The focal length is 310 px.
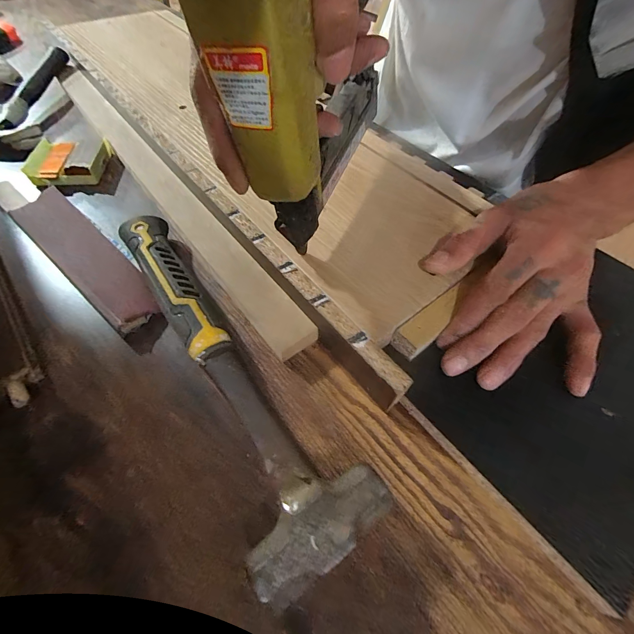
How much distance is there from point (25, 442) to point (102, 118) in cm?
36.3

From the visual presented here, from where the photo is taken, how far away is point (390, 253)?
232 millimetres

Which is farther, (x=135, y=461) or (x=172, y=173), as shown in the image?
(x=172, y=173)

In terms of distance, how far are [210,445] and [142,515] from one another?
0.046 m

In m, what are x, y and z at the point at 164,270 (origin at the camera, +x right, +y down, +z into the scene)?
(-0.111, -0.034, 0.228)

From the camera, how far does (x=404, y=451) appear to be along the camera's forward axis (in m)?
0.188

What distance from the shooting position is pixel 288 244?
0.766ft

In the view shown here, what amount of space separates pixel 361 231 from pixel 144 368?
184 mm

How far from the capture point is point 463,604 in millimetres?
148

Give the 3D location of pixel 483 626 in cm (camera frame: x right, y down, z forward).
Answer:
(7.7, 14.3, 14.4)

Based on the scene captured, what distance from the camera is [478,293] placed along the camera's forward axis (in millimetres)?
198

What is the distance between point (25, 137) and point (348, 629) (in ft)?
1.704

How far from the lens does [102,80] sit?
1.254 feet

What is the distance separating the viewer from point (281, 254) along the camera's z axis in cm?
22.8

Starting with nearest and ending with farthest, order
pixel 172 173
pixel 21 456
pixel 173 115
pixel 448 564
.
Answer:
pixel 448 564 < pixel 21 456 < pixel 172 173 < pixel 173 115

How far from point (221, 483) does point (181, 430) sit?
0.130ft

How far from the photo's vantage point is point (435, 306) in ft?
0.692

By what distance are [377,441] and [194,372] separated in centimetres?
12.5

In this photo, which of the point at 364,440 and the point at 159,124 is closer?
the point at 364,440

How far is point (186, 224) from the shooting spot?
273 mm

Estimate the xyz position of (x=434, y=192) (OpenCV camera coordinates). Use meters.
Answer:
(0.104, -0.111, 0.278)

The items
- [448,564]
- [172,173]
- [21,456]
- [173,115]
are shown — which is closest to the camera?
[448,564]

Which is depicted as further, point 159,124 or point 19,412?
point 159,124
